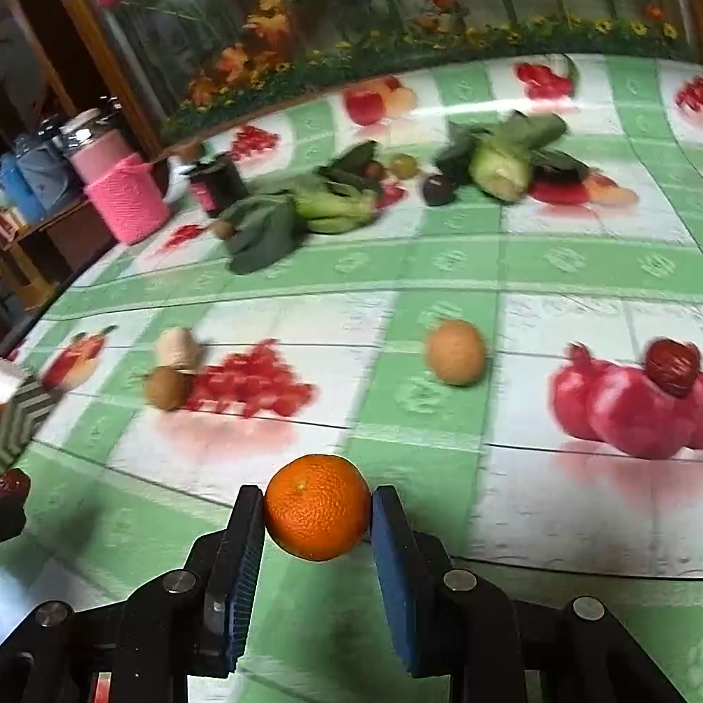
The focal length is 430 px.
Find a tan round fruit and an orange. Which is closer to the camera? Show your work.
Tan round fruit: pixel (454, 346), depth ≈ 16.3 cm
Orange: pixel (319, 500), depth ≈ 10.9 cm
Comparison: 10.9 < 16.3
Answer: orange
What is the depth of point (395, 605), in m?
0.079
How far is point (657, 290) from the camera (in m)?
0.167
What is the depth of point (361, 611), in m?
0.130
